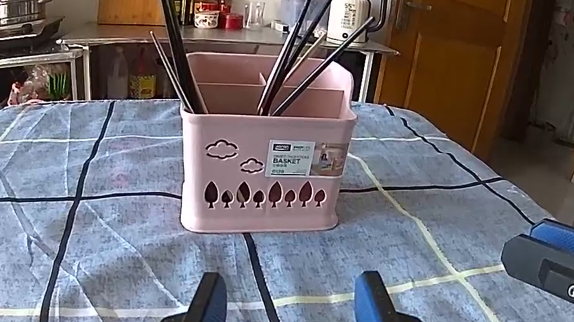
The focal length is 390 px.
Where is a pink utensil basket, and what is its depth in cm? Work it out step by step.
Location: (256, 173)
Edges: (183, 142), (349, 143)
Span in the image = √((349 - 183)² + (143 - 142)²) = 166 px
Real span ≈ 13.8 cm
Depth = focal length × real span / span in the image = 390 × 13.8 / 166 = 32.4 cm
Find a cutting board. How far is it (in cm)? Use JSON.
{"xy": [129, 0], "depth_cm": 136.7}
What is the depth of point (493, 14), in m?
1.529
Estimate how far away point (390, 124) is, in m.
0.650
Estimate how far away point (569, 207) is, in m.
2.046
